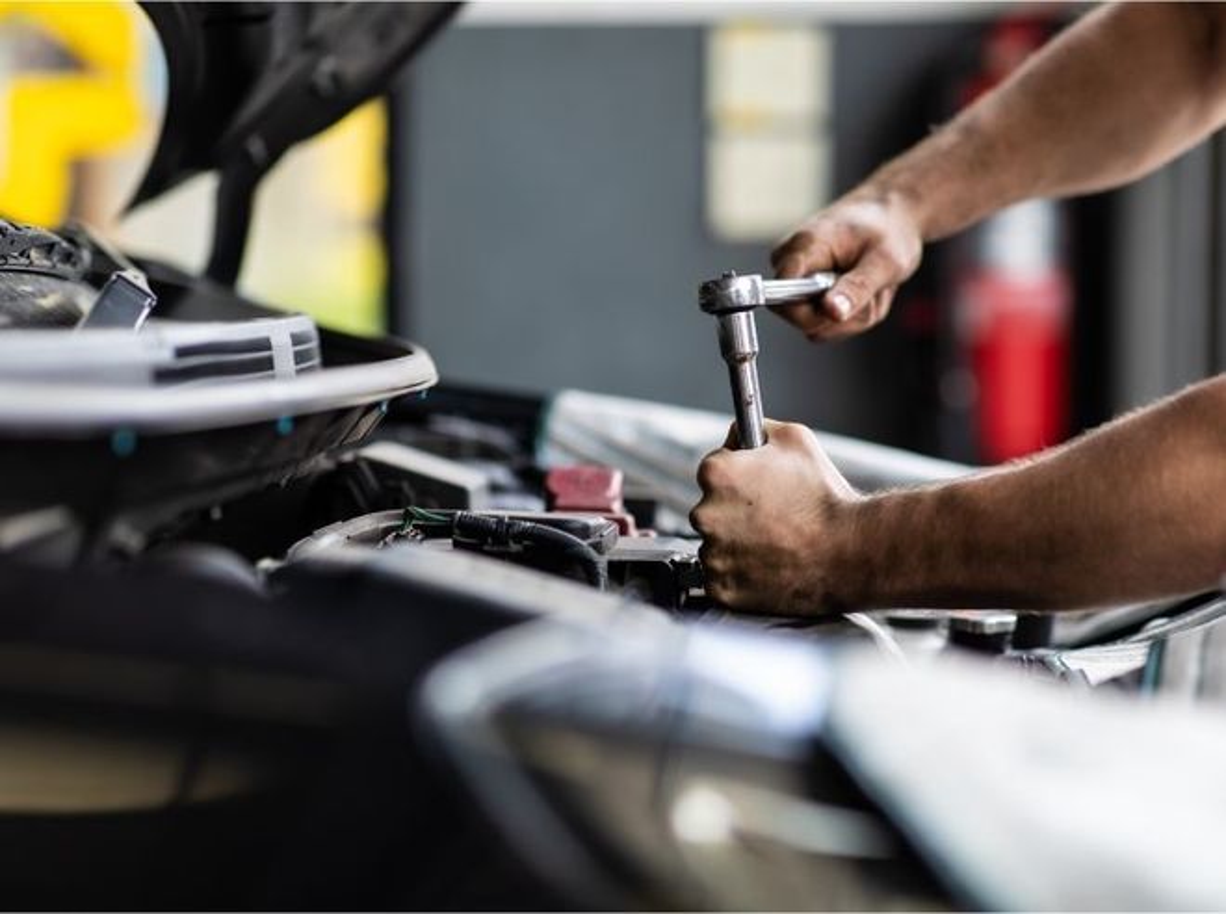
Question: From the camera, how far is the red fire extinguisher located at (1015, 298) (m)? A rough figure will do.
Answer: Approx. 2.96 metres.

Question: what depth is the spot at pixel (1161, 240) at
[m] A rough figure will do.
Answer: Approx. 2.91 metres.

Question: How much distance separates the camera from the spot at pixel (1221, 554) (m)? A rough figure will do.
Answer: Approx. 0.80 metres.

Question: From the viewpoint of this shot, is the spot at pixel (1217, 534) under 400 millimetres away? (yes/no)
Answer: No.

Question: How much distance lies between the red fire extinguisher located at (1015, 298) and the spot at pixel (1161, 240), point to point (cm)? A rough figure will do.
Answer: Approx. 19 centimetres.

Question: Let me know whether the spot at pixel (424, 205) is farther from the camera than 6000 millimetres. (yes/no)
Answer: No.

